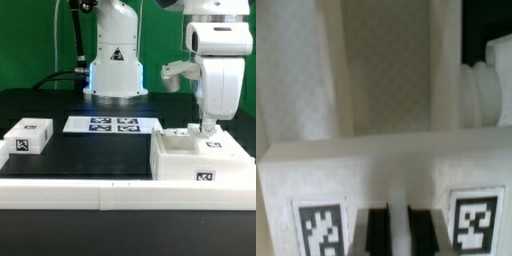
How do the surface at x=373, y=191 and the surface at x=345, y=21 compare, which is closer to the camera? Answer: the surface at x=373, y=191
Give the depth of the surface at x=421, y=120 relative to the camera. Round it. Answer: 14 centimetres
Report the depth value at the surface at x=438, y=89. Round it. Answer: 13 centimetres
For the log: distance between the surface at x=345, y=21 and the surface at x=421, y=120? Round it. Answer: 7 centimetres
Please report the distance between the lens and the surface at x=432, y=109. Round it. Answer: 14 centimetres
